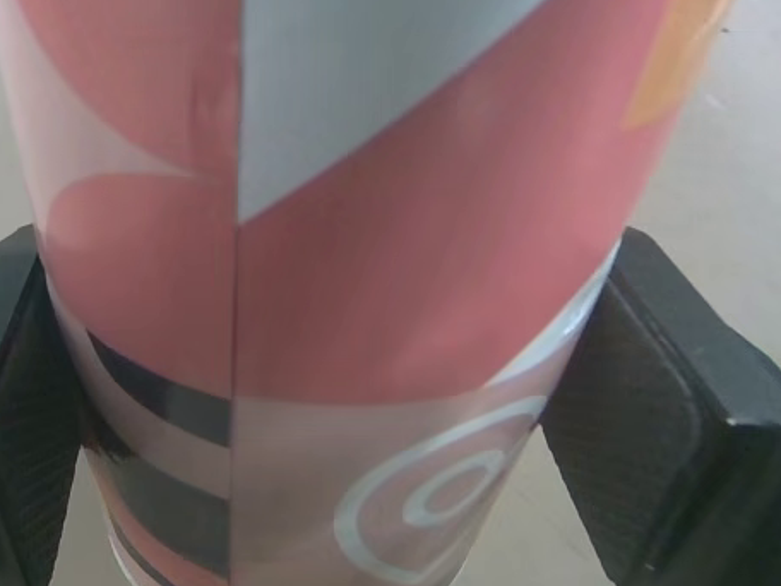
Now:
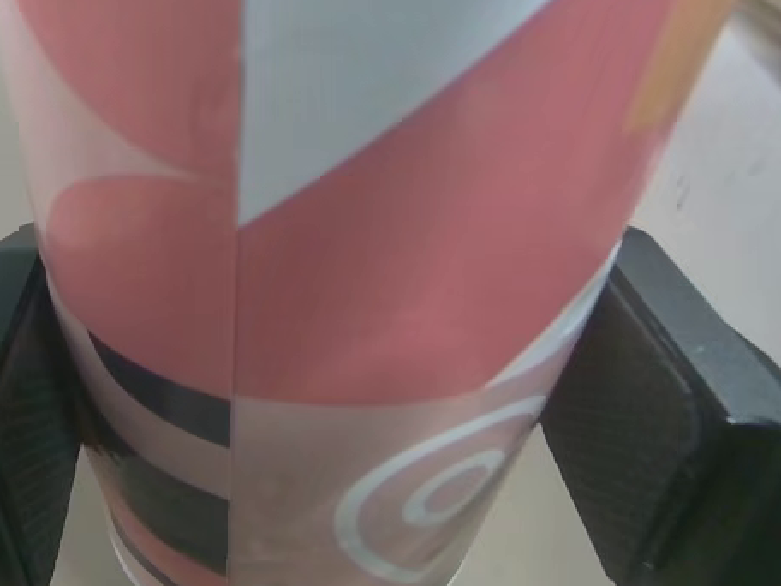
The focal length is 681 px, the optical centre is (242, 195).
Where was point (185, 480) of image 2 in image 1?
on the gripper
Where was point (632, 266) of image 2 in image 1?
on the gripper
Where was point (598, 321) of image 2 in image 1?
on the gripper
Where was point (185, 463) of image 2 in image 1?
on the gripper
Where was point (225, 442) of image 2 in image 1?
on the gripper
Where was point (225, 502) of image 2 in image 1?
on the gripper
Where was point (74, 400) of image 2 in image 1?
on the gripper
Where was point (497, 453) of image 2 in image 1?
on the gripper
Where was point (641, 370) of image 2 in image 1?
on the gripper
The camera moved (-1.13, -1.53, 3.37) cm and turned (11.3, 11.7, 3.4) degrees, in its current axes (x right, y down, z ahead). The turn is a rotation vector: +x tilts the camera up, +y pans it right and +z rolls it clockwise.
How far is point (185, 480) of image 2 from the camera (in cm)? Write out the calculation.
Same point in image 1: it moves with the camera, so can't triangulate
Estimated depth ≈ 6.2 cm
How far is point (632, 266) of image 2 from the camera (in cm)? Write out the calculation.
Same point in image 1: it moves with the camera, so can't triangulate
Estimated depth ≈ 6.8 cm
